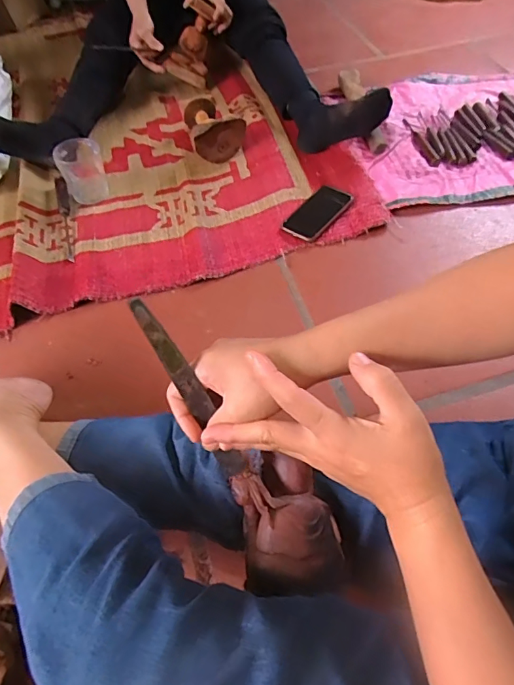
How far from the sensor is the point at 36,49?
4.363 feet

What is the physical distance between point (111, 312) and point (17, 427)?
0.288m

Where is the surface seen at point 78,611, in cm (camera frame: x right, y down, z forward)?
(-12.3, 18.5, 32.3)

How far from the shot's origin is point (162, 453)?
19.96 inches

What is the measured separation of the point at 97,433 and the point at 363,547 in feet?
1.054

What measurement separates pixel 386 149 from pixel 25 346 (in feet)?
2.718

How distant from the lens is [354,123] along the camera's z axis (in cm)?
97.2

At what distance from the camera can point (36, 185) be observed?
963 mm

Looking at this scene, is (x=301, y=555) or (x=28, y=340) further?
(x=28, y=340)

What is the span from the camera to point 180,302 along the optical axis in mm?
779

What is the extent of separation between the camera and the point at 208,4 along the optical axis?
1089mm

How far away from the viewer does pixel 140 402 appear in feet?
2.258

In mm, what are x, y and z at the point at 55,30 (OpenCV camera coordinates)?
(-623, -966, 1431)

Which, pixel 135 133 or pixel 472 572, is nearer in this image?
pixel 472 572

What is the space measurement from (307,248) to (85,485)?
0.572 metres

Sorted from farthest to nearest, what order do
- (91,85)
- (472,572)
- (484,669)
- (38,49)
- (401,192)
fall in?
(38,49)
(91,85)
(401,192)
(472,572)
(484,669)

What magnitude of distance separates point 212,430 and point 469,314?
201 mm

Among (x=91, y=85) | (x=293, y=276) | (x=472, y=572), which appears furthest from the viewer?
(x=91, y=85)

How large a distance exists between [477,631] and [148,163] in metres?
1.024

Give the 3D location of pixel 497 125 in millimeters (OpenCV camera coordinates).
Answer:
(546, -492, 1031)

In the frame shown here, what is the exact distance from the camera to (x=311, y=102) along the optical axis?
100.4 cm

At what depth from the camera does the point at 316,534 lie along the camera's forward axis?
0.403 m

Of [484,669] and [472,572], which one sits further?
[472,572]
